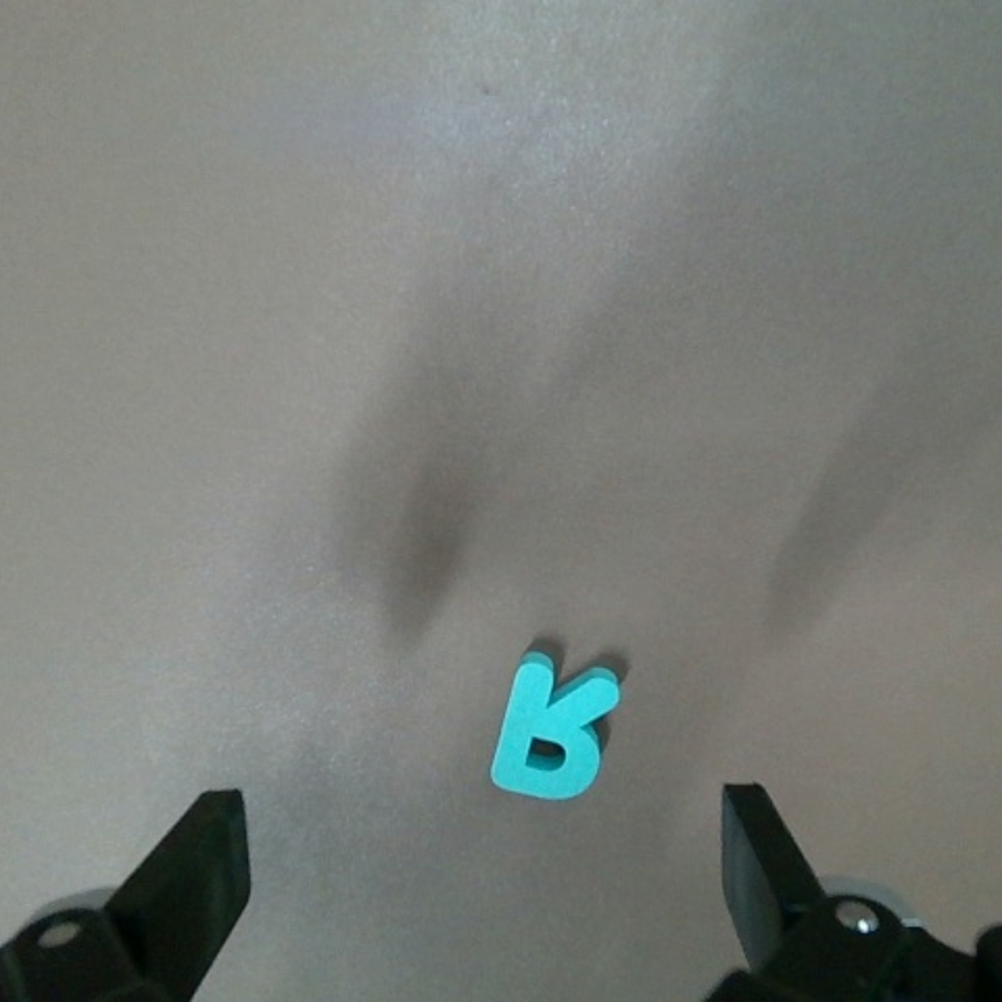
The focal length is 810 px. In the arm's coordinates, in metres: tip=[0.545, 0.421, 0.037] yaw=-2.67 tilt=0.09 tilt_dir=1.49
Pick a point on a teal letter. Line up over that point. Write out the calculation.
Teal letter: at (541, 714)
Spot straight below the gripper: (499, 721)
Offset right in the picture ≈ 0.010 m
Offset up in the picture ≈ 0.002 m
Picture right, in the arm's axes = (cos(yaw), sin(yaw)) = (cos(-2.67), sin(-2.67)) = (-0.891, -0.454)
Picture up, in the arm's axes = (-sin(yaw), cos(yaw)) = (0.454, -0.891)
Move = offset right × picture right + offset up × picture up = 0.010 × (-0.891, -0.454) + 0.002 × (0.454, -0.891) = (-0.008, -0.006) m
Target = tip + move = (0.545, 0.421) + (-0.008, -0.006) = (0.537, 0.415) m
Distance to move = √((-0.008)² + (-0.006)²) = 0.010 m
Lined up to begin with (within 0.02 m)? 0.010 < 0.02, so yes
